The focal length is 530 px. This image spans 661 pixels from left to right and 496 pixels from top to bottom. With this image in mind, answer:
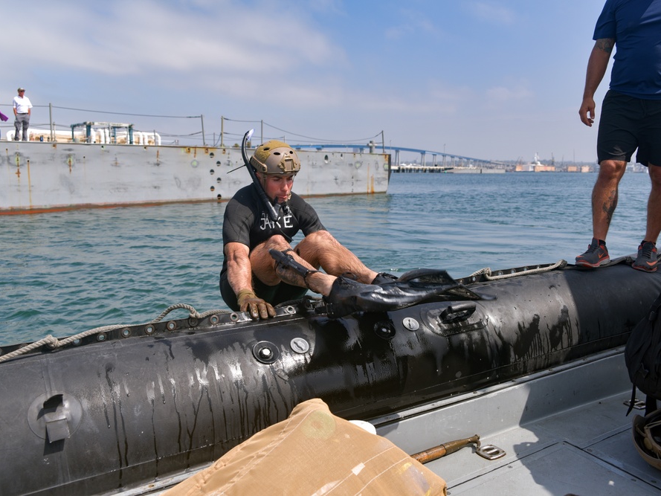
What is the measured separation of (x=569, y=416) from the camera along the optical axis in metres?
2.98

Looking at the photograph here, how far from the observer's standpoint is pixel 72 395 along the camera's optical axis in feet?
6.50

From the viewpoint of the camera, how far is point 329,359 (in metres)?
2.47

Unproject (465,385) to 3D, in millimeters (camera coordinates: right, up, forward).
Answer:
(716, -728, 2824)

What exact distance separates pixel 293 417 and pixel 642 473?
184 cm

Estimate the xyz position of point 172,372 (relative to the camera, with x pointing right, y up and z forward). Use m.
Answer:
(-0.65, -0.51, 2.17)

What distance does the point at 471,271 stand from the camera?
9311 mm

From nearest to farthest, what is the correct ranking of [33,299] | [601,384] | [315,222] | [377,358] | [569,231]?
[377,358] → [601,384] → [315,222] → [33,299] → [569,231]

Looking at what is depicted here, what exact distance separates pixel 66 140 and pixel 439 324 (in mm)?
22216

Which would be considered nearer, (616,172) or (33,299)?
(616,172)

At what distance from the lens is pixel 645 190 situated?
4289cm

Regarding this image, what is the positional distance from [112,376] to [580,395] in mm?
2556

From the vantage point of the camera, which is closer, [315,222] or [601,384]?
[601,384]

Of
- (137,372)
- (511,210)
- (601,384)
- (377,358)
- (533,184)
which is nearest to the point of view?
(137,372)

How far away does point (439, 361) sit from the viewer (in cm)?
272

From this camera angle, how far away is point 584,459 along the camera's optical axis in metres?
2.49

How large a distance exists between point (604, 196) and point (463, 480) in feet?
8.01

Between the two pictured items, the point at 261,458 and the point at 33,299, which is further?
the point at 33,299

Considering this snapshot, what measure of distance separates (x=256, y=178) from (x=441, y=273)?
161cm

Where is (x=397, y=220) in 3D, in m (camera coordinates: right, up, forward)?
(2.28, 0.94, 18.14)

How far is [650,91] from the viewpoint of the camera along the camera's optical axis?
140 inches

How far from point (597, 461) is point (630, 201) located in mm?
30004

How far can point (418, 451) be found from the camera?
8.45 ft
